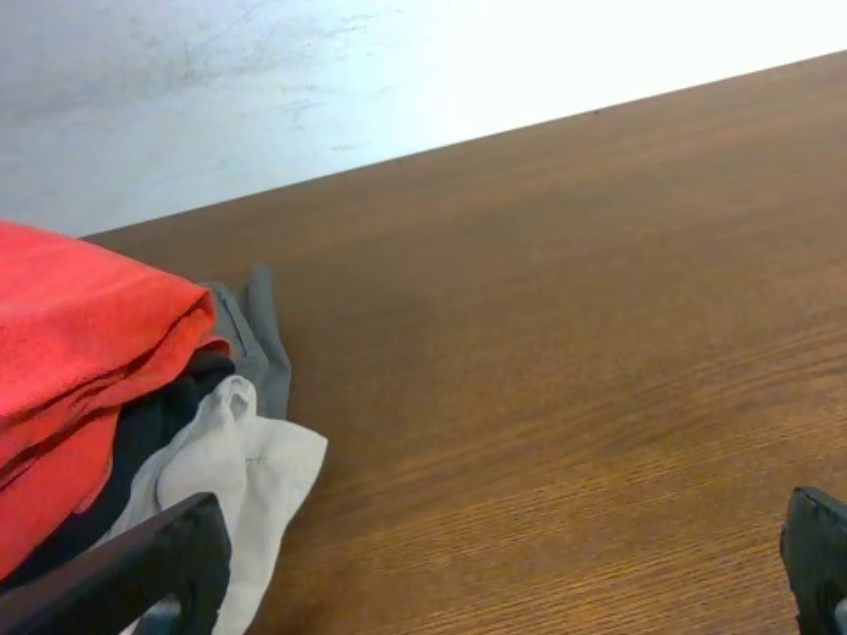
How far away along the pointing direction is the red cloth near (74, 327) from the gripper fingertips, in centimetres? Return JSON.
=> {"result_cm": 9.0}
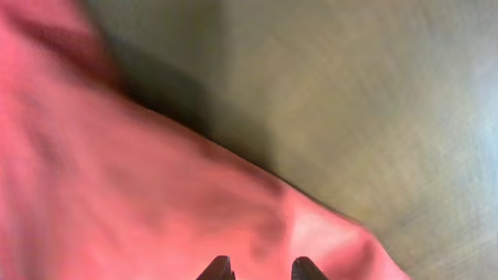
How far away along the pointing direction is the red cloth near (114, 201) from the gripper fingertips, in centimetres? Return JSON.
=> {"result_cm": 9.5}
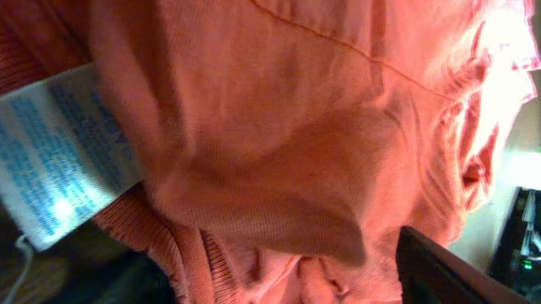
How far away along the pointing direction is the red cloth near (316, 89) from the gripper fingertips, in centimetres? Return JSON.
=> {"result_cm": 3.8}
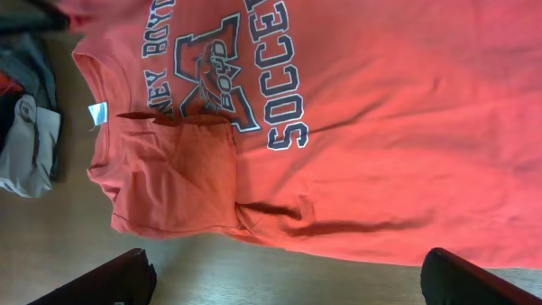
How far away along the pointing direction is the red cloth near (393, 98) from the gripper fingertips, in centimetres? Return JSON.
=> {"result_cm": 19.9}
